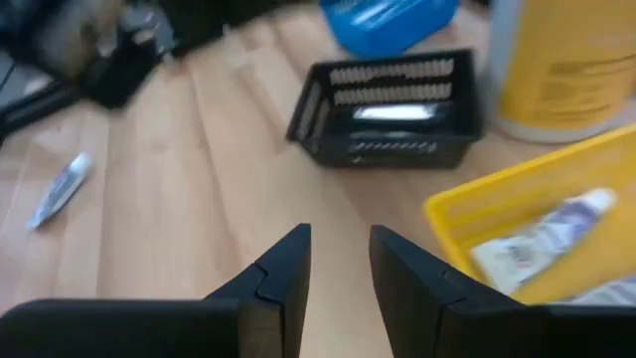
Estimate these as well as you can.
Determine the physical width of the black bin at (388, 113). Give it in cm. 15.4 centimeters
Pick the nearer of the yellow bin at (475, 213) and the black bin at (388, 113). the yellow bin
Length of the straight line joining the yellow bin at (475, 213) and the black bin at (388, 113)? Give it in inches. 5.7 inches
